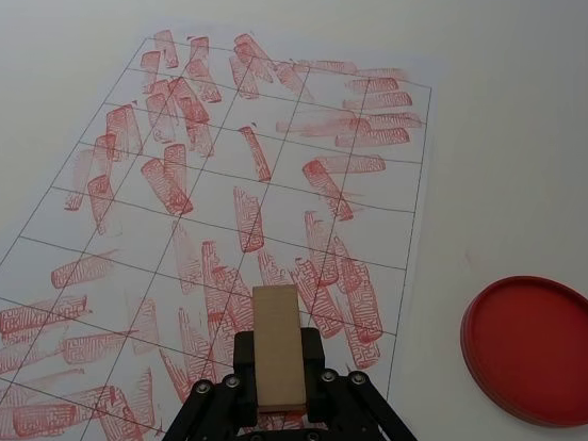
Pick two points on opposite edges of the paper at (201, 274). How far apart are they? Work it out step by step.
Actual span ≈ 19.8 cm
Opposite edges: (12, 245), (405, 306)
Apparent span = sqrt((405 - 12)^2 + (306 - 245)^2) = 398 px
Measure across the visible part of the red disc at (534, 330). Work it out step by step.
Actual span ≈ 6.4 cm
Opposite edges: (534, 277), (534, 422)
Apparent span = 422 - 277 = 145 px
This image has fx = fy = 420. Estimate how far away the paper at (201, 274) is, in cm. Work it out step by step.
Distance = focal length * actual span / apparent span = 420 * 19.8 / 398 = 20.9 cm
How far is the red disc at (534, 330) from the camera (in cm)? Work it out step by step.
Distance = focal length * actual span / apparent span = 420 * 6.4 / 145 = 18.5 cm
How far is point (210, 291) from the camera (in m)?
0.20
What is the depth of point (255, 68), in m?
0.26
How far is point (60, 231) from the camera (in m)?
0.22
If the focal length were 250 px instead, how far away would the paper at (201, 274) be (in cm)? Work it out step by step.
Distance = focal length * actual span / apparent span = 250 * 19.8 / 398 = 12.4 cm
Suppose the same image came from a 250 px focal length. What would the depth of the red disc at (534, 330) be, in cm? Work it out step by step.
Distance = focal length * actual span / apparent span = 250 * 6.4 / 145 = 11.0 cm
